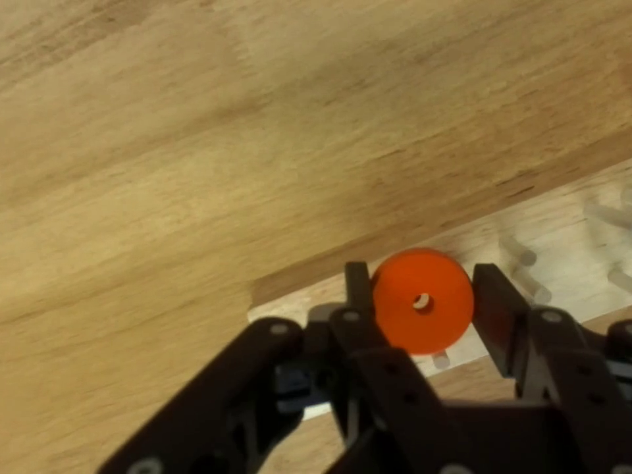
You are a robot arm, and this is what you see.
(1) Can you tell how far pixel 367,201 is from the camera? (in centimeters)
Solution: 19.9 cm
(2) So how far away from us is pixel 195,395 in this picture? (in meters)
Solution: 0.095 m
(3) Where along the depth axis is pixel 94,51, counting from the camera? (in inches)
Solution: 7.9 in
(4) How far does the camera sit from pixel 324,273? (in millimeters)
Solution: 202 mm
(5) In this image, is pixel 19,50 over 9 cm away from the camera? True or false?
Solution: True
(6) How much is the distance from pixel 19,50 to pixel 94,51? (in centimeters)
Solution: 3.2 cm
